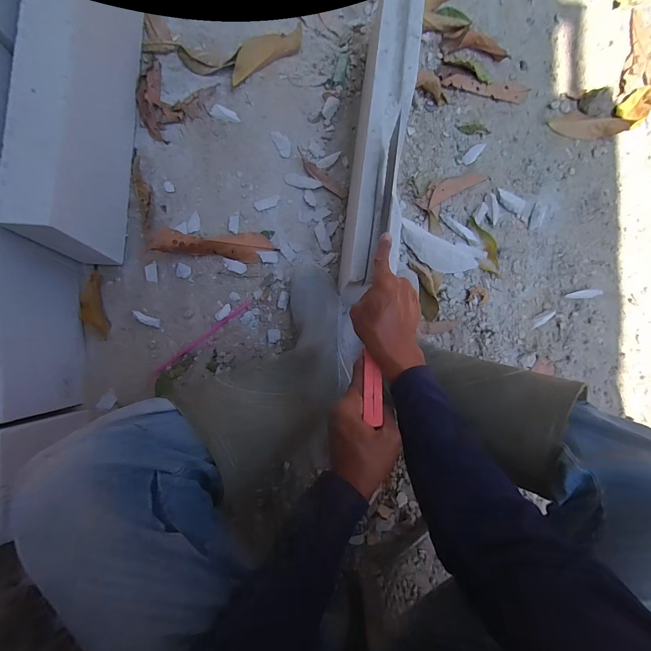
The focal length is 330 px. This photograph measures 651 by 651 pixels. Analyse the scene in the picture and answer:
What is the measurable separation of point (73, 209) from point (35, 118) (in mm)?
129

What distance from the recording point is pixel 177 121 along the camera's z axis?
2.297 feet

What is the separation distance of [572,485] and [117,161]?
0.895 m

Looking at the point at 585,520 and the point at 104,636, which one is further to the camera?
the point at 585,520

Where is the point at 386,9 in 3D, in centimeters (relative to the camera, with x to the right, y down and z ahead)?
(10.7, -55.6, 57.7)

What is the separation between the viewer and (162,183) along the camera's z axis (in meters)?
0.686

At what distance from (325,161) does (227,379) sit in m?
0.511

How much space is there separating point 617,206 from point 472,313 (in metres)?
0.465

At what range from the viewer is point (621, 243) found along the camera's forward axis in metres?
0.782

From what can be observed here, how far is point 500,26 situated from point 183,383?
3.717ft

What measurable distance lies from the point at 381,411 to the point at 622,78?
1068 millimetres

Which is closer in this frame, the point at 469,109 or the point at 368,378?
the point at 368,378

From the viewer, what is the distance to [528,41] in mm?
828

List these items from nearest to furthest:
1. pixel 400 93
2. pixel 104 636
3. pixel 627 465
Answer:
pixel 104 636 → pixel 627 465 → pixel 400 93

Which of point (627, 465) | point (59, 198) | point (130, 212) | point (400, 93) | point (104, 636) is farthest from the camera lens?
point (130, 212)

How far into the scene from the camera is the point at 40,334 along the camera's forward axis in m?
0.536

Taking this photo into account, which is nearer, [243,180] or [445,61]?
[243,180]

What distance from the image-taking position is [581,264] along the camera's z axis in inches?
30.24

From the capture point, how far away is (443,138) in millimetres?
784

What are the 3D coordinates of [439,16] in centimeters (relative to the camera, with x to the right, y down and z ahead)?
(26.8, -72.6, 77.0)

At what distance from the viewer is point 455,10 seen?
78.6 cm

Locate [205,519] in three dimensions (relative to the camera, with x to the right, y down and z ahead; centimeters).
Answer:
(-13.0, 21.0, 35.6)

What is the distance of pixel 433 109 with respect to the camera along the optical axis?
0.780 m
